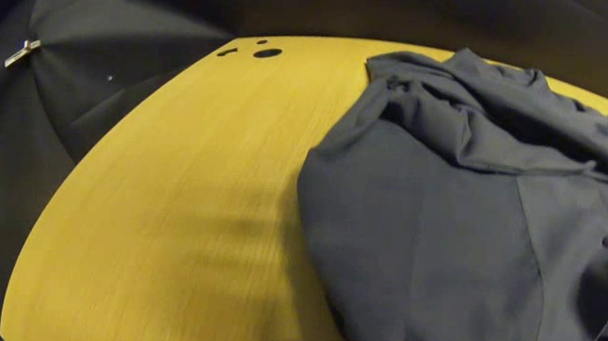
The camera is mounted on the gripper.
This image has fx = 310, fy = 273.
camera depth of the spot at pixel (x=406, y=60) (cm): 41.0
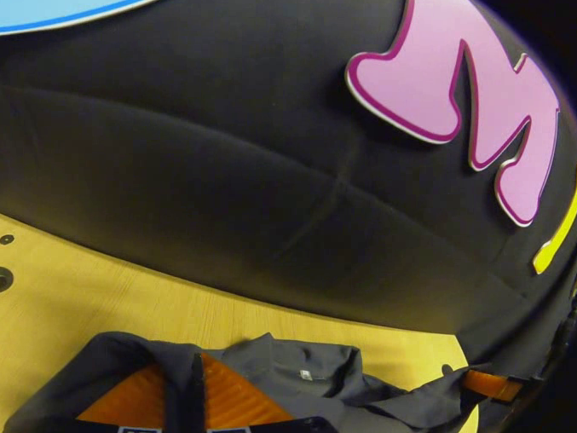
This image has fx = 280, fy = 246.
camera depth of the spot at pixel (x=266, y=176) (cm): 23.0
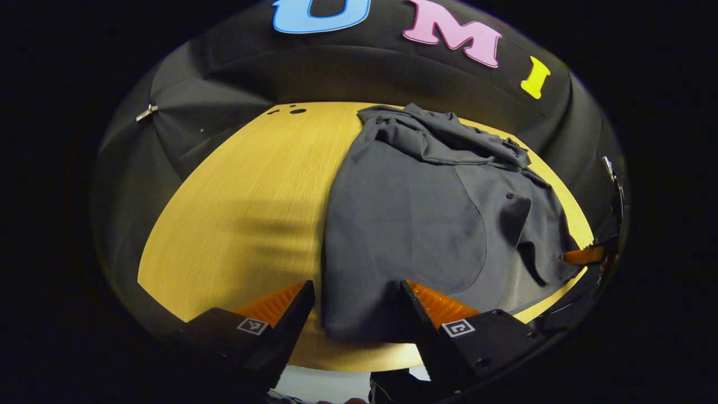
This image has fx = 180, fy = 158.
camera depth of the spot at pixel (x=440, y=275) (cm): 15.9
